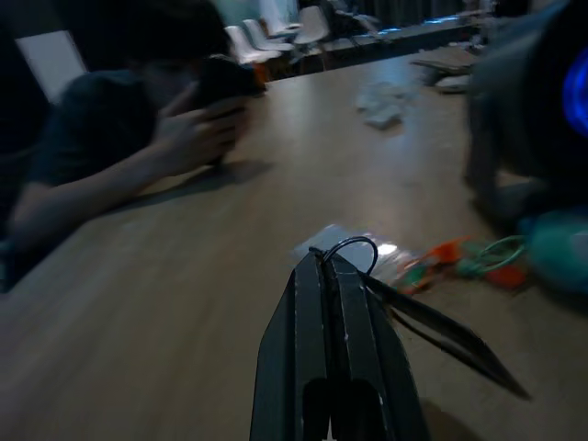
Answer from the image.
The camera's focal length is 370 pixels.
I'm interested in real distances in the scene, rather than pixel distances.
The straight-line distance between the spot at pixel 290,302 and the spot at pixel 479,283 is 207 mm.
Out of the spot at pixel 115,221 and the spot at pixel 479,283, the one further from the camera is the spot at pixel 115,221.
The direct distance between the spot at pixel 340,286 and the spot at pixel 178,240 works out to 341 mm.
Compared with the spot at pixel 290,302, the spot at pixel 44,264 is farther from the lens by 352 mm.
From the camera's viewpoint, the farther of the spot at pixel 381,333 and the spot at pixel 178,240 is the spot at pixel 178,240.
